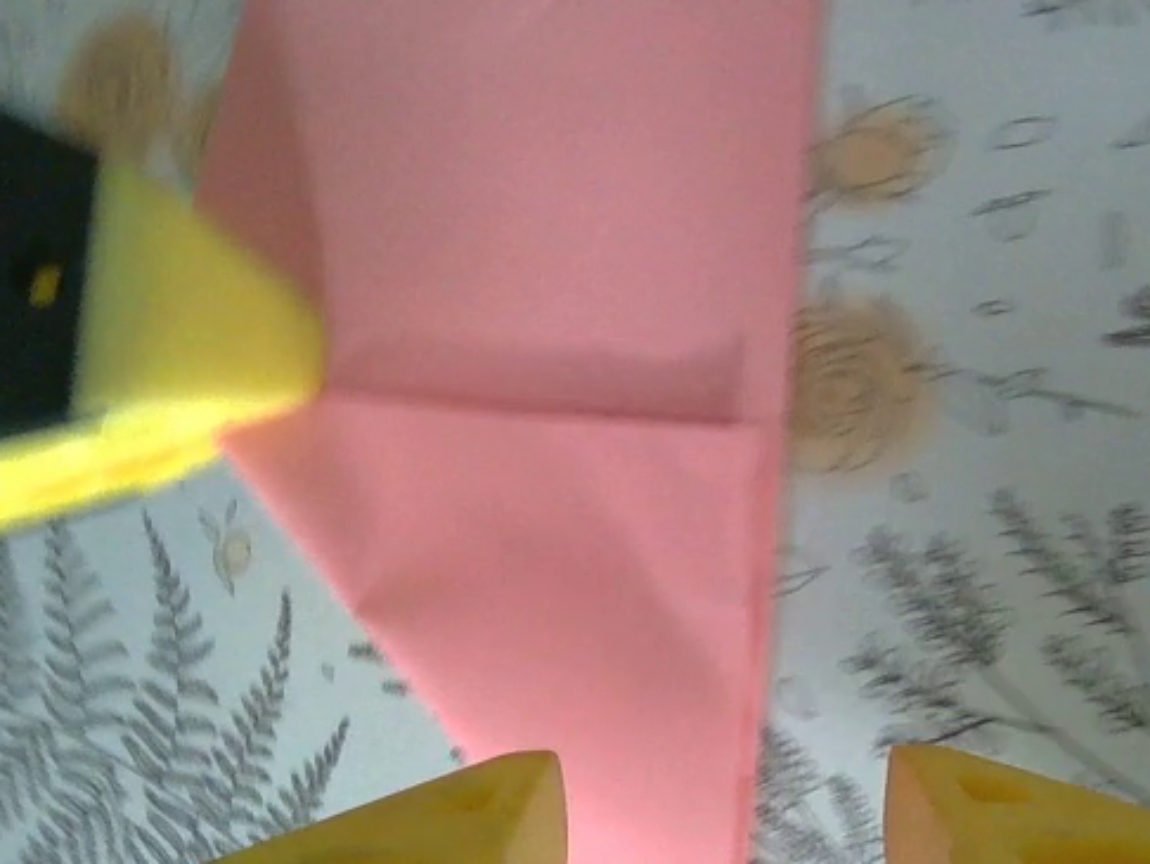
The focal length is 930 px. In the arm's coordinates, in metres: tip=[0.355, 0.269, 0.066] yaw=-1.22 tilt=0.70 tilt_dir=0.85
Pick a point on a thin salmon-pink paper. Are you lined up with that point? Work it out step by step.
Thin salmon-pink paper: at (514, 117)
Spot straight below the gripper: (849, 724)
Offset right in the image ≈ -0.056 m
Offset up in the image ≈ 0.106 m
Image right, in the arm's axes = (cos(yaw), sin(yaw)) = (cos(-1.22), sin(-1.22)) = (0.344, -0.939)
Image up, in the arm's axes = (-sin(yaw), cos(yaw)) = (0.939, 0.344)
Move = offset right * image right + offset up * image up = -0.056 * (0.344, -0.939) + 0.106 * (0.939, 0.344) = (0.080, 0.089) m
Target = tip + move = (0.355, 0.269) + (0.080, 0.089) = (0.435, 0.358) m
Distance to move = sqrt(0.080^2 + 0.089^2) = 0.120 m
Lined up (within 0.02 m)? 0.120 >= 0.02, so no
